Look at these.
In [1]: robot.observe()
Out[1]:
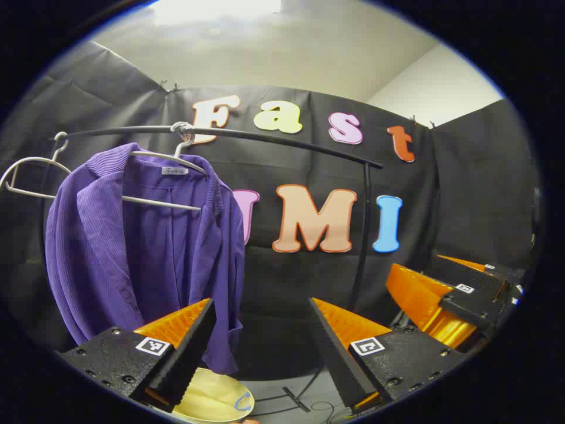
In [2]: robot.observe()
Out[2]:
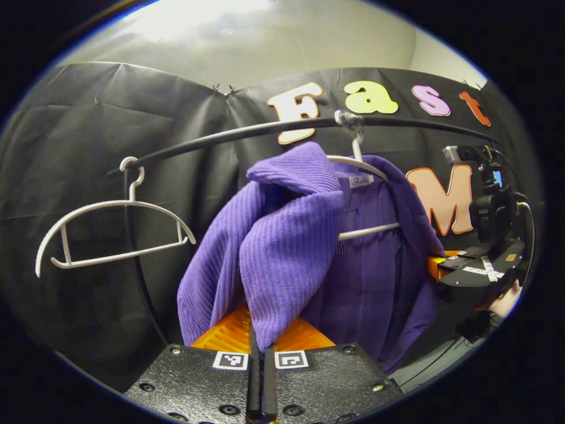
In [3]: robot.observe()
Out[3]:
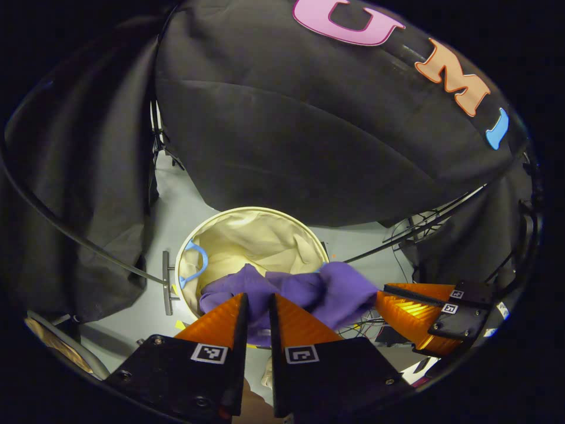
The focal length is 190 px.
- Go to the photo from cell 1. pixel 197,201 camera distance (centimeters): 36.2
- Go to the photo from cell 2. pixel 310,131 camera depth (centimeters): 70.9
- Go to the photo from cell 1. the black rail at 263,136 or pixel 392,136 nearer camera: black rail at 263,136
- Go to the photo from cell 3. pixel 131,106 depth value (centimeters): 33.6
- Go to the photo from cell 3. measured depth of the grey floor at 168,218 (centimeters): 86.8
